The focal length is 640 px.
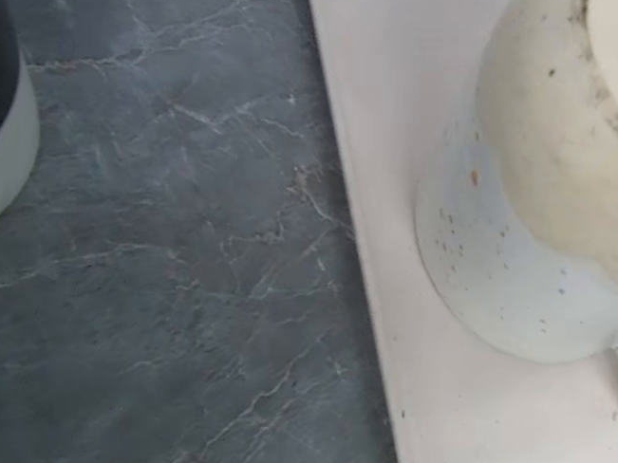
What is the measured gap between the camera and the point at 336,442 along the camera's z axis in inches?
7.31

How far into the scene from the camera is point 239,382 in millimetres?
190

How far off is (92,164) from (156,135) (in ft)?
0.062

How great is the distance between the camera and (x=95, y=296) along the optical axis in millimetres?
197

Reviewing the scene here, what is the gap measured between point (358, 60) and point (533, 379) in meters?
0.117

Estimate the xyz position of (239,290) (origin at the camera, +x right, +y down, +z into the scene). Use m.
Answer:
(-0.018, 0.017, 0.200)

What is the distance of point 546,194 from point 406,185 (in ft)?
0.277

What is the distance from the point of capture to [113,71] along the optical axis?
8.74 inches

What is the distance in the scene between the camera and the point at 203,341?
19.4cm

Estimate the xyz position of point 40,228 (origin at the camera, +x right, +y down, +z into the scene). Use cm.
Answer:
(-6.8, 0.1, 20.3)

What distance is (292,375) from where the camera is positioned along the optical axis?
7.57 inches

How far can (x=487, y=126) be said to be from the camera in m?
0.144

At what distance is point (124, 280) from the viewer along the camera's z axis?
7.85 inches

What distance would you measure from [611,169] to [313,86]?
0.126 meters

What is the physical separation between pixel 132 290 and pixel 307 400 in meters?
0.056

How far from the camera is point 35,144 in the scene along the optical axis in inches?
8.16

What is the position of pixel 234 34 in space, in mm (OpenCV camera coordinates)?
(-20, -59, 231)

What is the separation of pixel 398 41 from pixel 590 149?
0.123 metres
